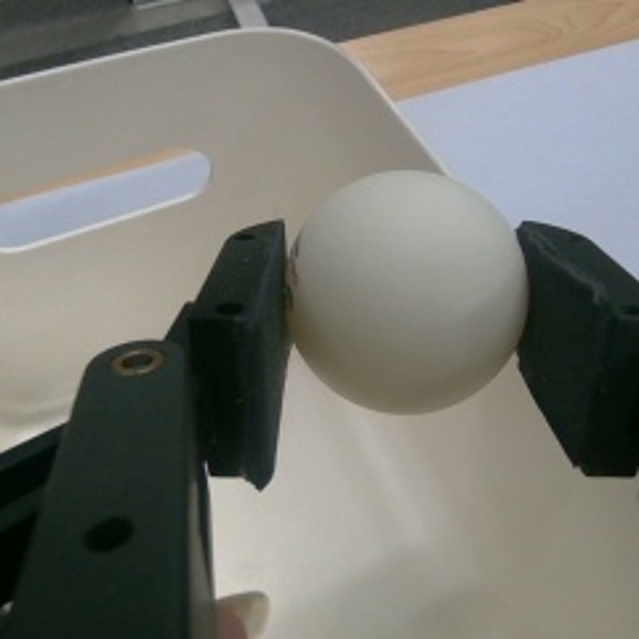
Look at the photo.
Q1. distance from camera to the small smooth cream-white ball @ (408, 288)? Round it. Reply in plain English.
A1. Looking through the camera, the small smooth cream-white ball @ (408, 288) is about 0.10 m away.

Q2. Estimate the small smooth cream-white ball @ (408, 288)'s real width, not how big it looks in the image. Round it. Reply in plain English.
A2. The real-world width of the small smooth cream-white ball @ (408, 288) is close to 0.04 m.

